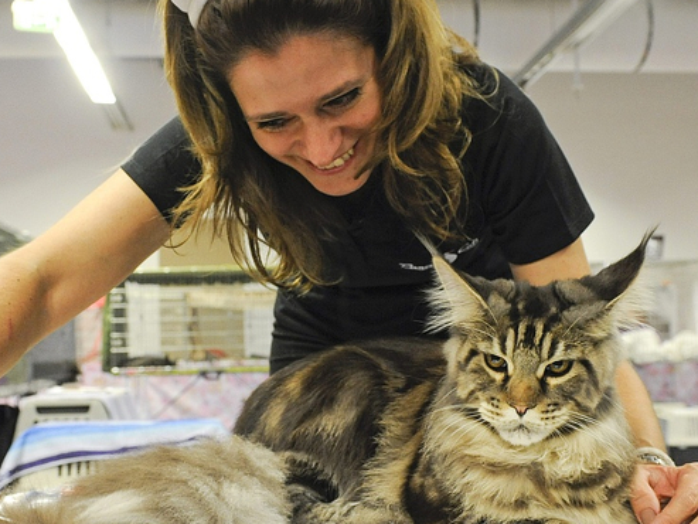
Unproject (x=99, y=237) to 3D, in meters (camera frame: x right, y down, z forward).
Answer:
(-0.37, -0.04, 1.14)

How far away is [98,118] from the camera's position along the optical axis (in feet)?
24.1

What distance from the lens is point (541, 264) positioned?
1124mm

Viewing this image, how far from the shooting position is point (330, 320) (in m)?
1.28

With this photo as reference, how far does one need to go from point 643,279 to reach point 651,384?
5.78 m

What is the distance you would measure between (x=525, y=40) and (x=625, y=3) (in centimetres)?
105

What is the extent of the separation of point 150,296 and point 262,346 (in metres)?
0.48

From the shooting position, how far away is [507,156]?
3.66ft

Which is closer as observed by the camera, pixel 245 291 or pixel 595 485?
pixel 595 485

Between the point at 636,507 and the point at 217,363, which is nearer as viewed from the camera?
the point at 636,507

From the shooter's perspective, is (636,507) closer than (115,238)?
Yes

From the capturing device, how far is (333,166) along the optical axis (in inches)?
41.8

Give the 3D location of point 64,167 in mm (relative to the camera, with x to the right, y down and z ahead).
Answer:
(-2642, -876, 7225)

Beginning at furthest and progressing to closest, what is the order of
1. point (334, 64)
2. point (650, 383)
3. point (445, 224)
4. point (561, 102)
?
1. point (561, 102)
2. point (650, 383)
3. point (445, 224)
4. point (334, 64)

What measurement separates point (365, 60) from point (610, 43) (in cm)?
513

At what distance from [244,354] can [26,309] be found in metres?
2.13

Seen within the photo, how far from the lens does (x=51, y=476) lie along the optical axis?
1.31 metres

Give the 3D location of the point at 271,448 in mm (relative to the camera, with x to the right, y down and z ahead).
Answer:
(-90, 215, 918)

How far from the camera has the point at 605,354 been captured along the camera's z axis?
2.87ft

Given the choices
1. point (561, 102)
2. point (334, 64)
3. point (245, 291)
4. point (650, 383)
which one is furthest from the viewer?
point (561, 102)

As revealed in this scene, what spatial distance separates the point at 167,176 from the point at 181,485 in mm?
596

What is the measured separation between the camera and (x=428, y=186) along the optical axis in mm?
1121

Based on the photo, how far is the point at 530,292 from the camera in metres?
0.89
